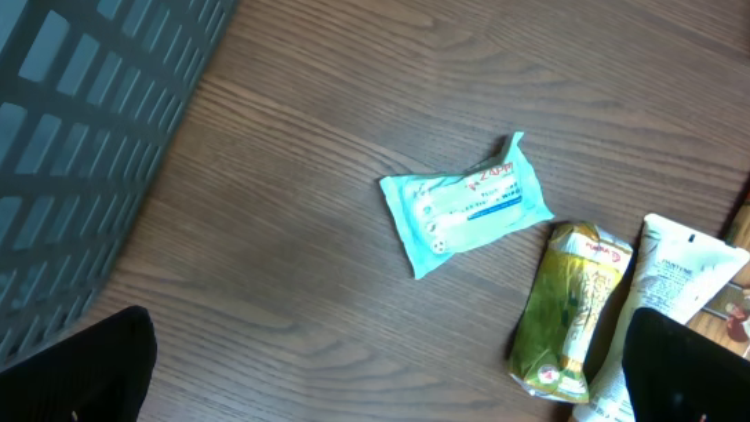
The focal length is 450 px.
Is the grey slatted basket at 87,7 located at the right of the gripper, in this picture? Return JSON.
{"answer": false}
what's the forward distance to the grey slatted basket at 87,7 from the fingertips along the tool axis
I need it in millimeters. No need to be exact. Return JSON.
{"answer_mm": 116}
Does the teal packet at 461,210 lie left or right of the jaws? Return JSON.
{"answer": "right"}
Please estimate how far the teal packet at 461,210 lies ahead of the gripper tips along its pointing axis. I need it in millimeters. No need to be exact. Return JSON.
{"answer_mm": 232}
